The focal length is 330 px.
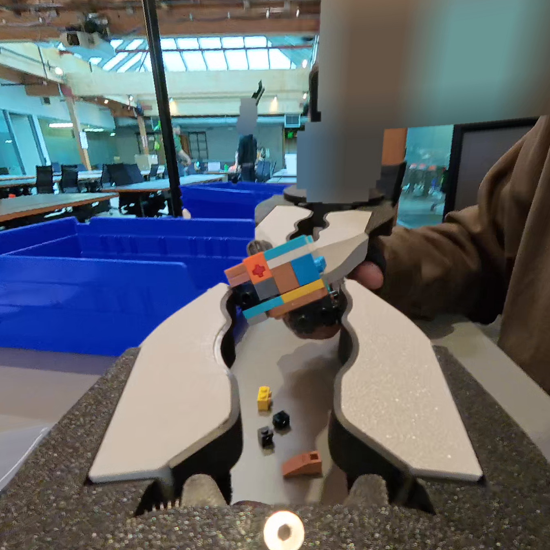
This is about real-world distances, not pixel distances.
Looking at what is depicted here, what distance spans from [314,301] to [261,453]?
0.456 ft

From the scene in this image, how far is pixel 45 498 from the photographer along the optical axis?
55 millimetres

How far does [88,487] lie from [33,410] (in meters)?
0.259

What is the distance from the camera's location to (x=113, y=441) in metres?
0.065

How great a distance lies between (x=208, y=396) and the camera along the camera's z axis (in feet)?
0.247

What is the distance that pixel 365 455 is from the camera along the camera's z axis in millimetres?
64

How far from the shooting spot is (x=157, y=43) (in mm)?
1432

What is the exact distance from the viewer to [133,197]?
175.01 inches

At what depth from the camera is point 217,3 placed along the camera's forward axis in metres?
5.249

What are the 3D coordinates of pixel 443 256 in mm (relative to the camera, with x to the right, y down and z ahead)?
(186, -17, 359)

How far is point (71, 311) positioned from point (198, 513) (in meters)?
0.312

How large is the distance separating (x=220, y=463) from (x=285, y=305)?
58 millimetres

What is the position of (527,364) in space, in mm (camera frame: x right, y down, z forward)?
(229, 82, 281)

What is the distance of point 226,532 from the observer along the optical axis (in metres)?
0.046

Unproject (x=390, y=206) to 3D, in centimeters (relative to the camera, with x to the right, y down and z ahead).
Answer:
(7.9, -4.5, 22.6)

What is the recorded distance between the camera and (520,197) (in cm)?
32.1

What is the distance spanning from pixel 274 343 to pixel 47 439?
0.280 meters
